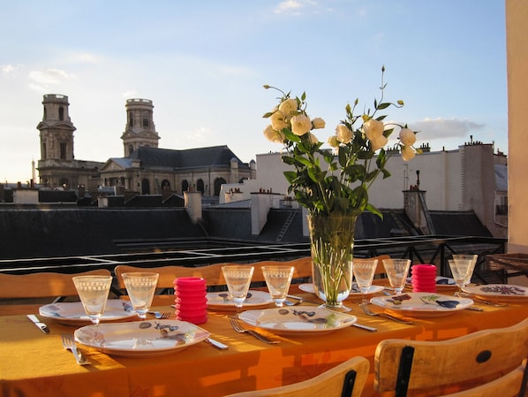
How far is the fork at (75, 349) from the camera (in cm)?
178.6
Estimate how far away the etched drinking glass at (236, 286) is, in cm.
240.6
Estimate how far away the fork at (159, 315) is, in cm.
235.3
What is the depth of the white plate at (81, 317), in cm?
227.3
